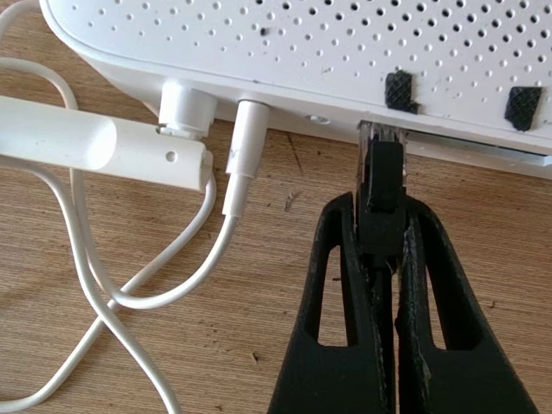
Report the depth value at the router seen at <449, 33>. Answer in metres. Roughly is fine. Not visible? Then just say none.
roughly 0.12 meters
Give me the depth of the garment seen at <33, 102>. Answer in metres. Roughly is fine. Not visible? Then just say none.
none
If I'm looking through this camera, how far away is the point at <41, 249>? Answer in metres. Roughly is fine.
roughly 0.17 meters
